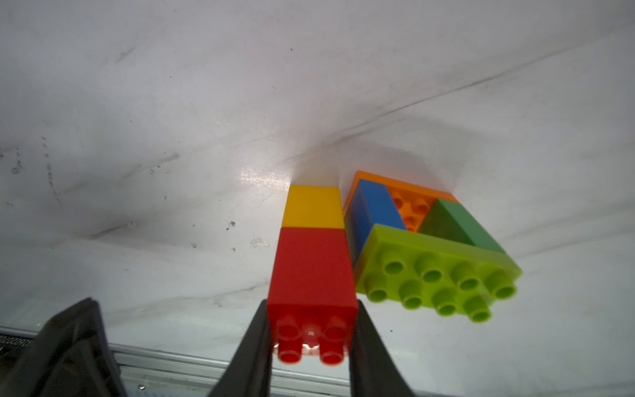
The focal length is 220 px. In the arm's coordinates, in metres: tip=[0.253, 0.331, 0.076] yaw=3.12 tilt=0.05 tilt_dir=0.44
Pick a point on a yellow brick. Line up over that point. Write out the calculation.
Yellow brick: at (313, 206)
Spot straight below the gripper: (311, 316)
Offset right in the image ≈ -0.001 m
Offset up in the image ≈ 0.025 m
Image right, in the arm's axes = (cos(yaw), sin(yaw)) = (cos(3.12), sin(3.12)) = (-1.000, 0.022)
Image up, in the arm's axes = (-sin(yaw), cos(yaw)) = (-0.022, -1.000)
Move = offset right × image right + offset up × image up = -0.001 × (-1.000, 0.022) + 0.025 × (-0.022, -1.000) = (0.000, -0.025) m
Goal = tip + move = (0.253, 0.331) + (0.000, -0.025) = (0.253, 0.306) m
Length of the move = √(0.000² + (-0.025)²) = 0.025 m
Already lined up (within 0.02 m)? 0.025 ≥ 0.02, so no
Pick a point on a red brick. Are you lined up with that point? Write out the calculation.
Red brick: at (311, 275)
Spot straight below the gripper: (311, 316)
Offset right in the image ≈ 0.000 m
Offset up in the image ≈ 0.024 m
Image right, in the arm's axes = (cos(yaw), sin(yaw)) = (cos(3.12), sin(3.12)) = (-1.000, 0.022)
Image up, in the arm's axes = (-sin(yaw), cos(yaw)) = (-0.022, -1.000)
Move = offset right × image right + offset up × image up = 0.000 × (-1.000, 0.022) + 0.024 × (-0.022, -1.000) = (-0.001, -0.024) m
Goal = tip + move = (0.253, 0.331) + (-0.001, -0.024) = (0.252, 0.307) m
Length of the move = √((-0.001)² + (-0.024)²) = 0.024 m
Lined up (within 0.02 m)? 0.024 ≥ 0.02, so no
